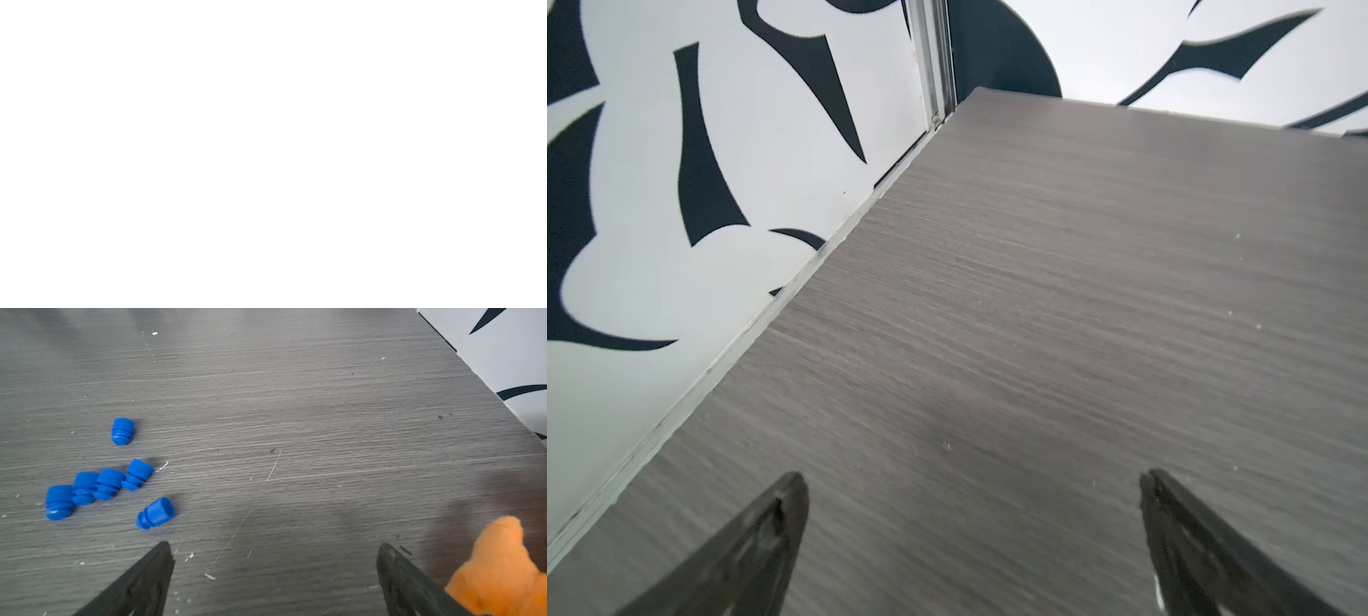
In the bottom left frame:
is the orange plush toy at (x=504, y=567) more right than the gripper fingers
Yes
